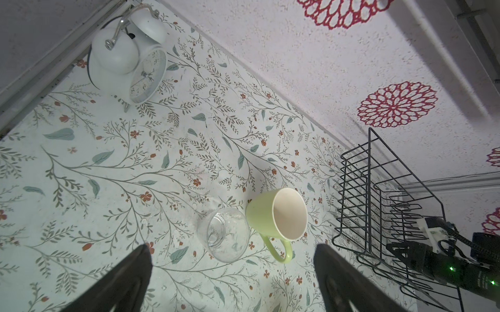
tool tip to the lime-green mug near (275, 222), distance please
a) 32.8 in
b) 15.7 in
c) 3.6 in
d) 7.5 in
d
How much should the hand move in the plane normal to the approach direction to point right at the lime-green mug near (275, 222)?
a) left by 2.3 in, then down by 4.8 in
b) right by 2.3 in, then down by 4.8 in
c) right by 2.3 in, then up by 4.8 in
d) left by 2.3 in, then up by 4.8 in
b
